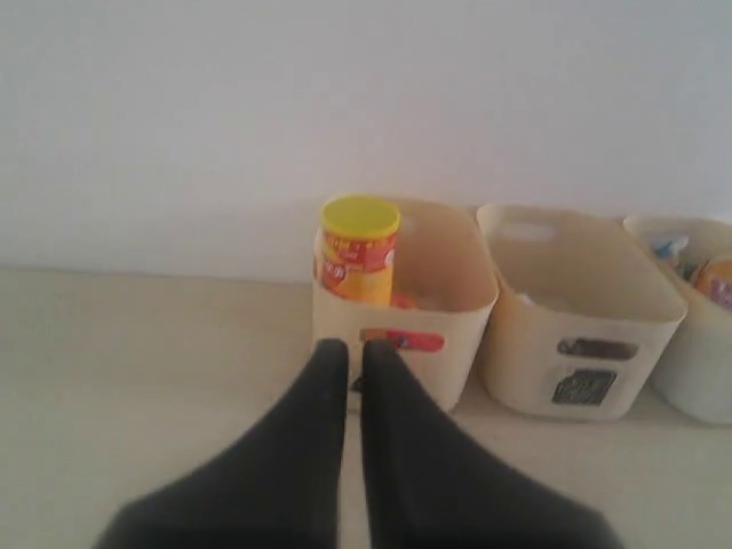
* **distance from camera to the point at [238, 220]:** 70.9 cm
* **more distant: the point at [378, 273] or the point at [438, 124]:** the point at [438, 124]
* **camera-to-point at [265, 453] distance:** 7.2 cm
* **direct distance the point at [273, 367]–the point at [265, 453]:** 56.0 cm
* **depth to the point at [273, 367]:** 61.5 cm
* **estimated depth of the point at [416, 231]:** 71.8 cm
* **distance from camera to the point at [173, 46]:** 59.4 cm
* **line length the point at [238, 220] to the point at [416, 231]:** 22.6 cm
